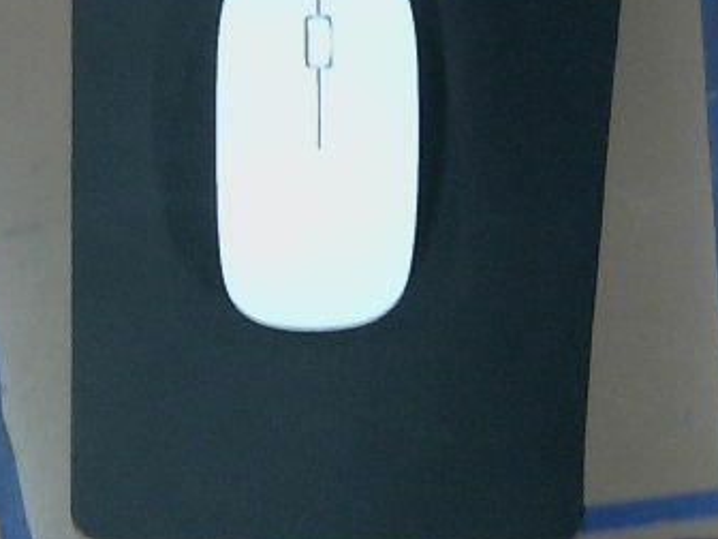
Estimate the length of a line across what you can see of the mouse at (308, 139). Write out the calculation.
Physical size ≈ 5.9 cm
Edges: (216, 139), (417, 139)
Size in the image = 417 - 216 = 201 px
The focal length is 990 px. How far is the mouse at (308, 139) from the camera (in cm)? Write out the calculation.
Depth = focal length × physical size / size in the image = 990 × 5.9 / 201 = 29.1 cm
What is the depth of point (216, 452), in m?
0.317
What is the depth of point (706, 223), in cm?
31.4
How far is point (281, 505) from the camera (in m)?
0.320
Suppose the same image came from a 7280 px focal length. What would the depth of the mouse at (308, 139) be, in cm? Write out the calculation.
Depth = focal length × physical size / size in the image = 7280 × 5.9 / 201 = 213.7 cm
